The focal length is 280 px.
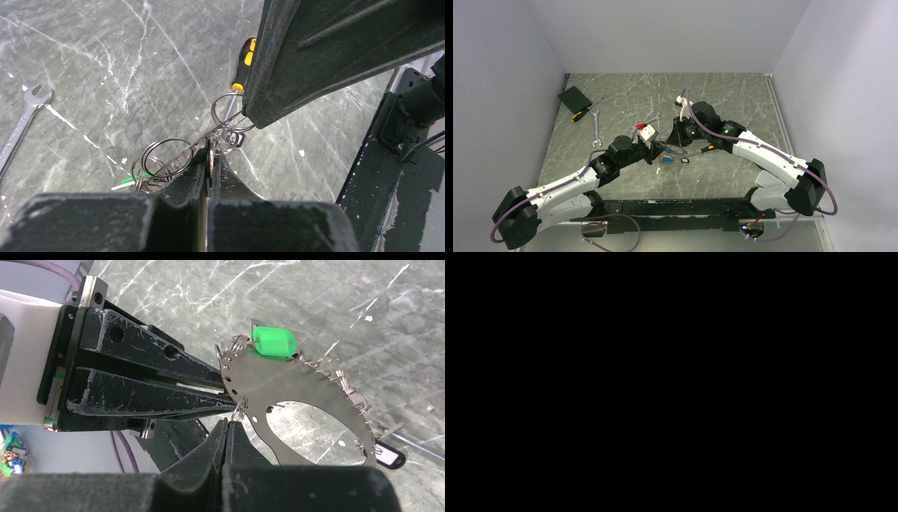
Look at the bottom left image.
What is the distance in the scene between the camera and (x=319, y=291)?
0.33m

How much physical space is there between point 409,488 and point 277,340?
0.23 m

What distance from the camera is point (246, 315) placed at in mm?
384

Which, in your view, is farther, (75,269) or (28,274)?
(75,269)

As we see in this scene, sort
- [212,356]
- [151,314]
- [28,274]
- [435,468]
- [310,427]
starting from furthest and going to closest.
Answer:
[28,274] → [151,314] → [212,356] → [310,427] → [435,468]

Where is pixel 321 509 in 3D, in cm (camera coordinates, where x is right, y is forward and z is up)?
(1.1, 2.9, -1.4)

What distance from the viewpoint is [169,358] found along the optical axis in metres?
0.17

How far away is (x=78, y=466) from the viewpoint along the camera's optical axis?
61.9 centimetres

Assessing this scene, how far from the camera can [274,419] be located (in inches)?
14.07

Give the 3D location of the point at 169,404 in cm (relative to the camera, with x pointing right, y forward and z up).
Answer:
(-3.0, 16.2, -1.1)

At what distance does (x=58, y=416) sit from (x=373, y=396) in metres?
0.29

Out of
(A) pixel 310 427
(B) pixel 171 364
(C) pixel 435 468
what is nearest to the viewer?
(B) pixel 171 364

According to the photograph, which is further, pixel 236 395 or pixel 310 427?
pixel 310 427

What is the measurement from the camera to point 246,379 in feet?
0.55

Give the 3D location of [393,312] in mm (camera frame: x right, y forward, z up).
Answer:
(180, 280, 77)

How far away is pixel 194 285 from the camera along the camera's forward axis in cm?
43.9

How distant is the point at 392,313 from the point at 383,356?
4.6 centimetres

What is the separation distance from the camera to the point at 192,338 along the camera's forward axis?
440 millimetres

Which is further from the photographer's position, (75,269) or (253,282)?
(75,269)

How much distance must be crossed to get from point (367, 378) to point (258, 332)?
191 millimetres

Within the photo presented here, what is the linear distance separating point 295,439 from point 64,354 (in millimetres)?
273

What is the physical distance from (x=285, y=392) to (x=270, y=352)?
26 mm

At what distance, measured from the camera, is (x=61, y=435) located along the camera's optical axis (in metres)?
0.66
